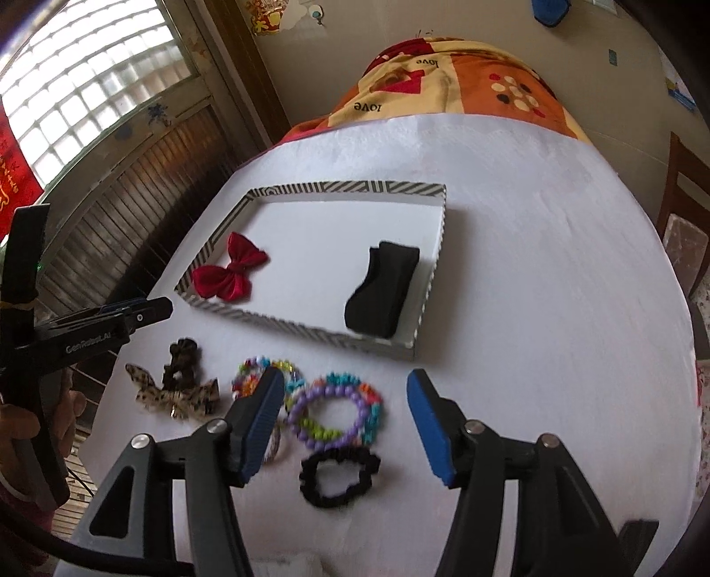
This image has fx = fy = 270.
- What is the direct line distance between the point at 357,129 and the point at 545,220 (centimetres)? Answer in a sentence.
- That's roughly 35.1 centimeters.
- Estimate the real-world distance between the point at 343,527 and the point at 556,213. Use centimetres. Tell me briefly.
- 44.5 centimeters
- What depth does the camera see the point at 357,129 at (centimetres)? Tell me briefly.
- Maybe 42.3 centimeters.
